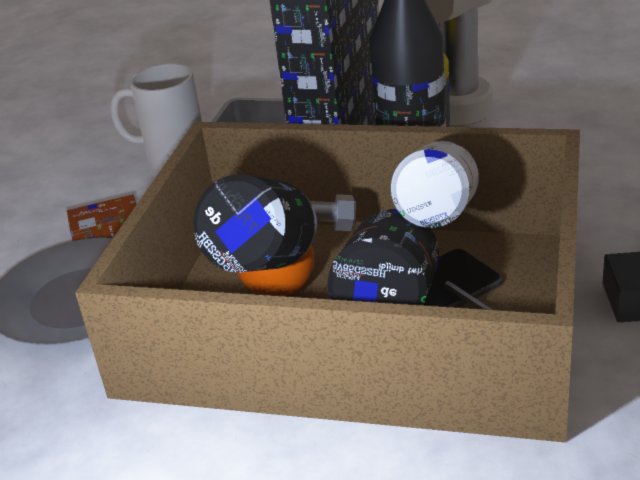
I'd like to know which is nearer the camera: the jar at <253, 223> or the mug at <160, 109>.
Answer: the jar
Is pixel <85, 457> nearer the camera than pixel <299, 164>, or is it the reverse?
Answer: pixel <85, 457>
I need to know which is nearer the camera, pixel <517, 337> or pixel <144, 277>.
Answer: pixel <517, 337>
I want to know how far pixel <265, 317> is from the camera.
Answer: 77.8cm
